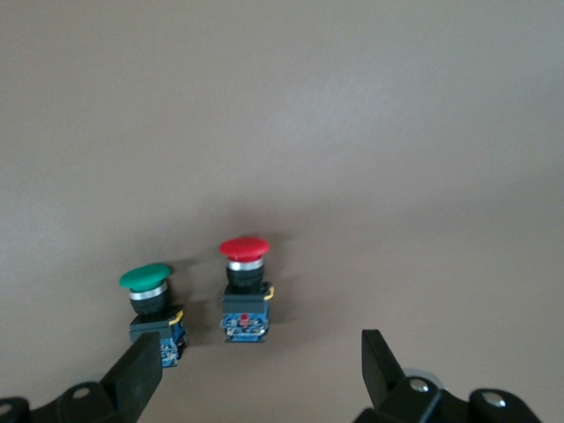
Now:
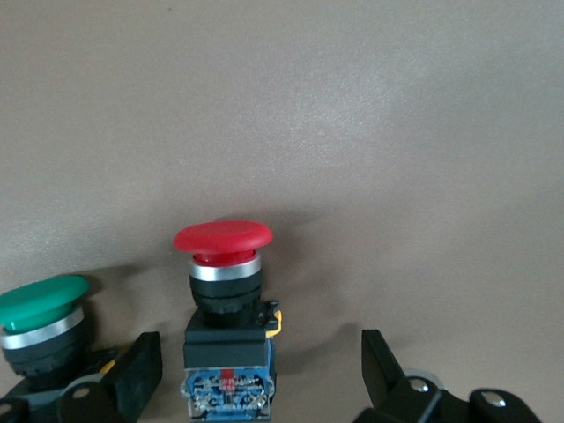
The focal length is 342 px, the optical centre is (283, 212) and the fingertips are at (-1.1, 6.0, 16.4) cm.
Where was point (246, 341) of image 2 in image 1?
[254, 301]
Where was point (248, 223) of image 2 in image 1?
[257, 240]
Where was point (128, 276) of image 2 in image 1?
[189, 265]
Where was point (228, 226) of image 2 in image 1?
[246, 242]
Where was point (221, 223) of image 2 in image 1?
[242, 239]
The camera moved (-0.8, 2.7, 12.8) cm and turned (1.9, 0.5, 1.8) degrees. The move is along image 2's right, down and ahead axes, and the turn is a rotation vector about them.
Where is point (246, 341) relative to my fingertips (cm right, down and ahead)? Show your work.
In image 1: (254, 301)
Lens distortion: small
Without the rotation = (254, 301) rotated by (-1.9, -0.5, -1.8) degrees = (254, 314)
Shift in y = 314 - 341 = -27 px
Pixels from centre = 314 - 212 = 102 px
Depth = (focal length * move down - pixels from centre * move ahead) / shift = (342 * 2.7 - 102 * 12.8) / (-27) = (923.4 - 1305.6) / (-27) = -382.2 / (-27) = 14.2 cm
Right of the camera = (x - centre x) * depth / focal length = (246 - 283) * 14.2 / 342 = -1.5 cm
Down from the camera = (y - centre y) * depth / focal length = (341 - 212) * 14.2 / 342 = 5.4 cm
From the fingertips = (right, down, depth) - fingertips = (-1.5, 5.4, 14.2) - (-1.1, 6.0, 16.4) = (-0.4, -0.6, -2.2) cm
Between the fingers? yes
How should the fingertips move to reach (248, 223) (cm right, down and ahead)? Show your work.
In image 1: (257, 240)
Lens distortion: small
Without the rotation = (257, 240) rotated by (-1.9, -0.5, -1.8) degrees = (255, 252)
Shift in y = 252 - 223 = 29 px
Pixels from centre = 252 - 212 = 40 px
Depth = (focal length * move down - pixels from centre * move ahead) / shift = (342 * 2.7 - 40 * 12.8) / 29 = (923.4 - 512) / 29 = 411.4 / 29 = 14.2 cm
Right of the camera = (x - centre x) * depth / focal length = (248 - 283) * 14.2 / 342 = -1.5 cm
Down from the camera = (y - centre y) * depth / focal length = (223 - 212) * 14.2 / 342 = 0.5 cm
From the fingertips = (right, down, depth) - fingertips = (-1.5, 0.5, 14.2) - (-1.1, 6.0, 16.4) = (-0.4, -5.5, -2.2) cm
Between the fingers? no
